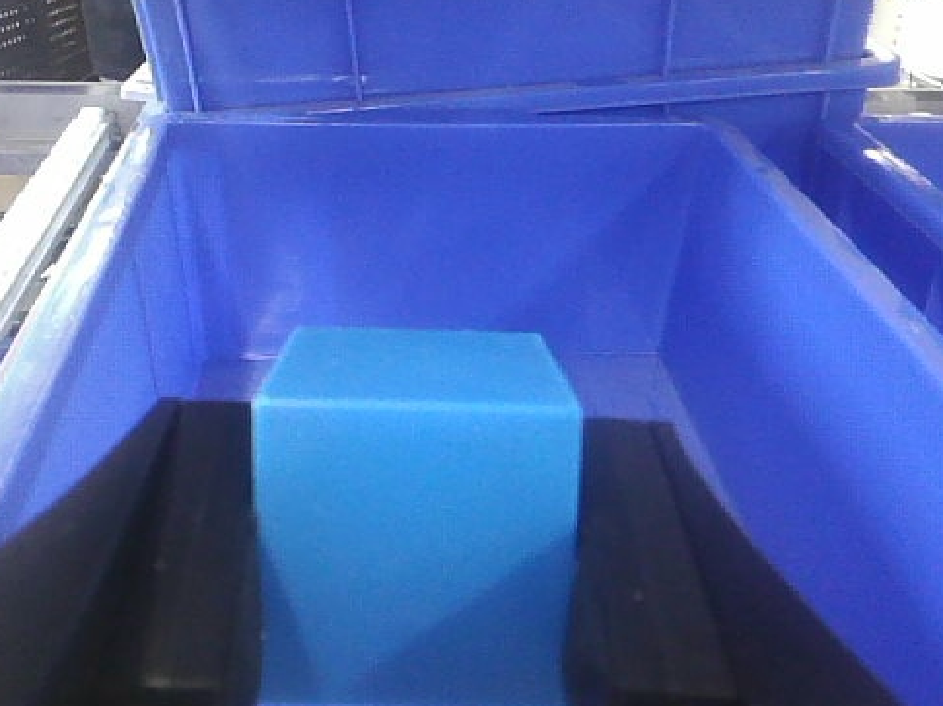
Identify whichever of the large blue bin at x=430, y=238 and the blue block at x=415, y=520 lies farther from the camera.
the large blue bin
